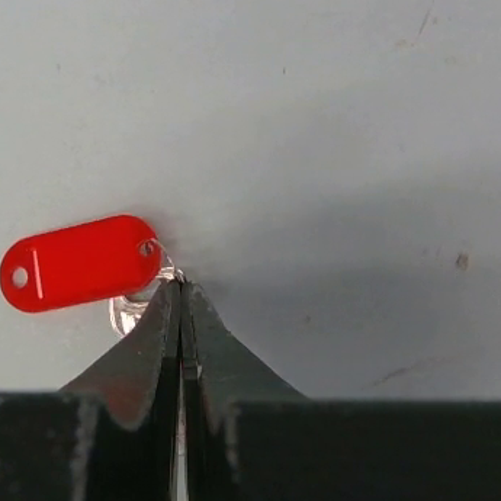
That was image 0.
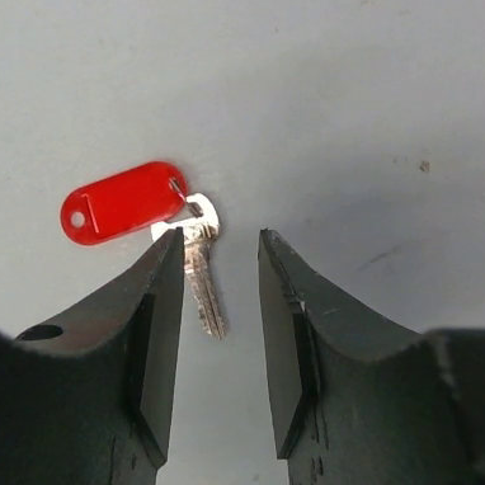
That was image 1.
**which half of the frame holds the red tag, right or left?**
left

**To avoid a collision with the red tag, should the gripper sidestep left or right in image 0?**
right

